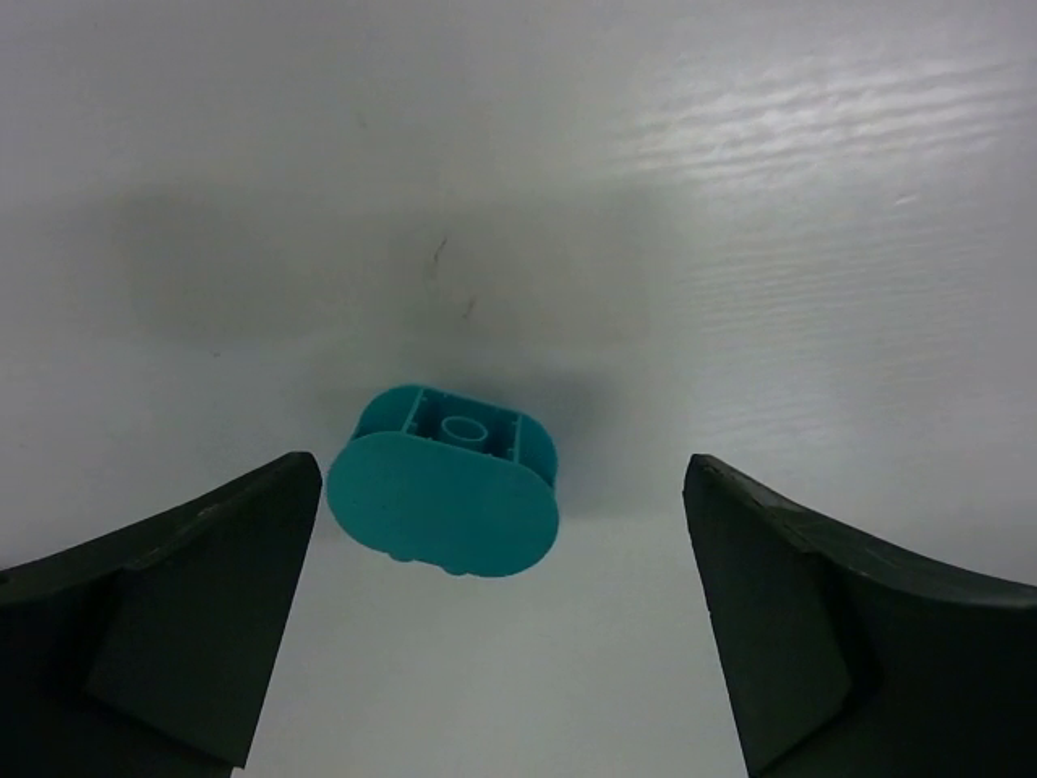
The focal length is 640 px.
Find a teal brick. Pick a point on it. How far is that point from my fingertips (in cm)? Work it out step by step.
Where the fingertips would meet: at (497, 467), depth ≈ 14.9 cm
Teal brick: at (446, 487), depth ≈ 16.5 cm
Ahead = object depth - fingertip depth = 16.5 - 14.9 = 1.6 cm
Right of the fingertips ≈ -1.4 cm
Down from the fingertips ≈ 0.7 cm
Straight-line distance = sqrt(ahead^2 + right^2 + down^2) = sqrt(1.6^2 + (-1.4)^2 + 0.7^2) = 2.2 cm
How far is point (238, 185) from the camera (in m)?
0.167
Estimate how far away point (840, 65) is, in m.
0.149
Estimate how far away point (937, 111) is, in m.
0.151
